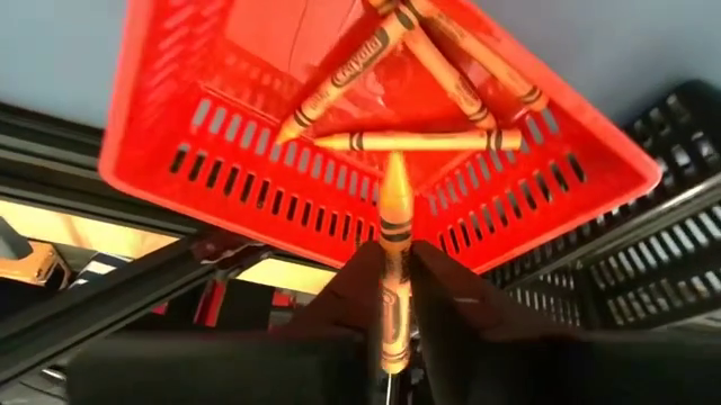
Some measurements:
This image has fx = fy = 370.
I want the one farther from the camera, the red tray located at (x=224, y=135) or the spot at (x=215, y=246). The spot at (x=215, y=246)
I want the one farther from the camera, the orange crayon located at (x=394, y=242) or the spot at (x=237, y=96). The spot at (x=237, y=96)
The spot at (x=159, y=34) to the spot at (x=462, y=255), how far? 14.4 centimeters
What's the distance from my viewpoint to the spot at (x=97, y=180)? 20.4 centimeters
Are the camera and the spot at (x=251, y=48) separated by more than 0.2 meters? No
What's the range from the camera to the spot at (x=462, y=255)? 17.2 centimeters
